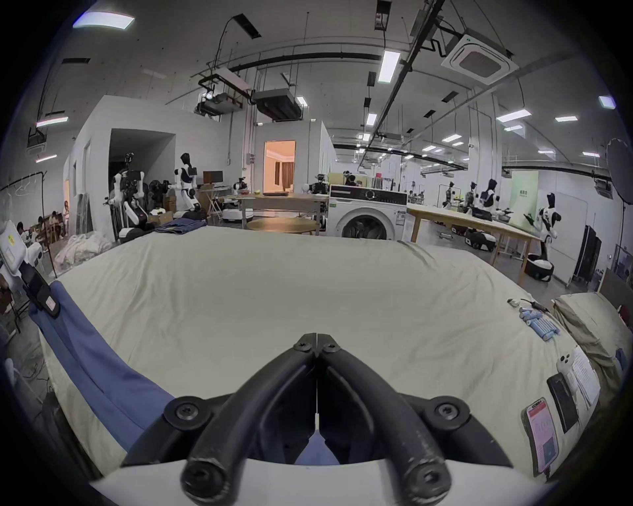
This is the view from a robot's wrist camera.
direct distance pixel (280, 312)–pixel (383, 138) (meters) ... 8.85
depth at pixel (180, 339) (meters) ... 0.26
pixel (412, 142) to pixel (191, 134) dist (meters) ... 8.58
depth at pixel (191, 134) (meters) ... 3.74
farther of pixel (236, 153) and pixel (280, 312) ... pixel (236, 153)
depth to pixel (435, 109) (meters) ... 5.64
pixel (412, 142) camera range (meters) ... 6.80
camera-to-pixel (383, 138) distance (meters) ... 6.91
